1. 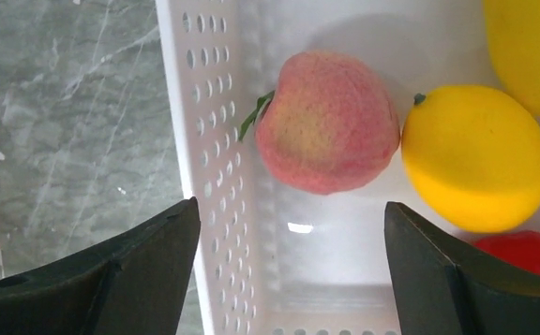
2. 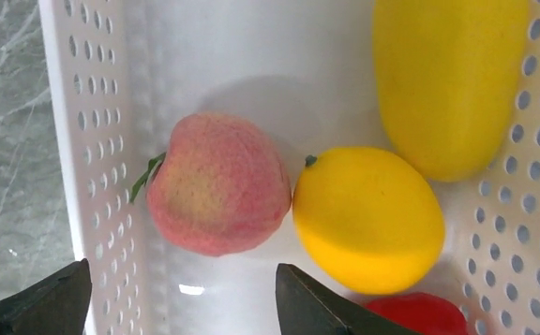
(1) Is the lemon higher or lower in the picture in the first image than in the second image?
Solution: higher
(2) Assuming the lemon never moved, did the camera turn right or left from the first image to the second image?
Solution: right
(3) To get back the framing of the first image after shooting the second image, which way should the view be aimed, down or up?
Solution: down
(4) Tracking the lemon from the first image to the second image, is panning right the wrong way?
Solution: yes
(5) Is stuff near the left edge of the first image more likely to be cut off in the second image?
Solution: yes
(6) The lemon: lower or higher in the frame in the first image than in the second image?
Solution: higher
